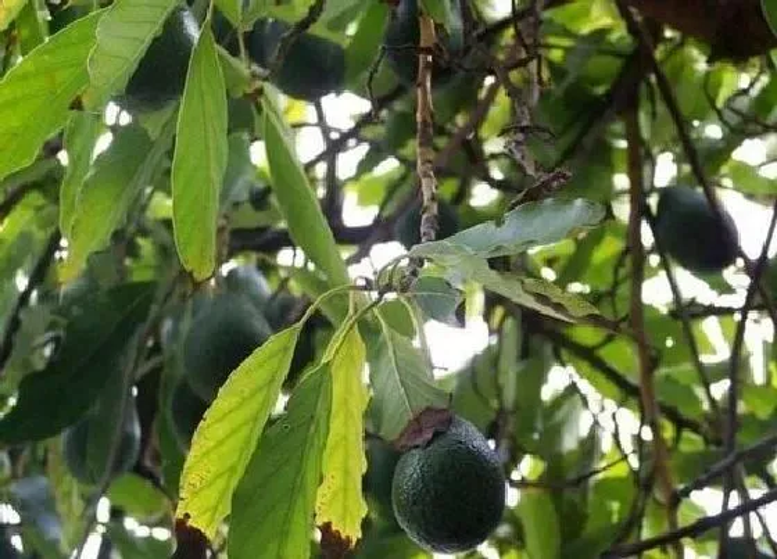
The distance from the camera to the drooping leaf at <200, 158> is 131 cm.
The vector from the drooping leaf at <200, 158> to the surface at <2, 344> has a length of 68 cm.
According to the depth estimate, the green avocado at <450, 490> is 135 cm from the camera.
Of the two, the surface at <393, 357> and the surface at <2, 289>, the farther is the surface at <2, 289>.
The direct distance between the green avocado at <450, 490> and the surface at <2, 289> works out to 73 cm.
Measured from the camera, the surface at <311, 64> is 182 cm away.
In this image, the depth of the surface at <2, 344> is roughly 193 cm.
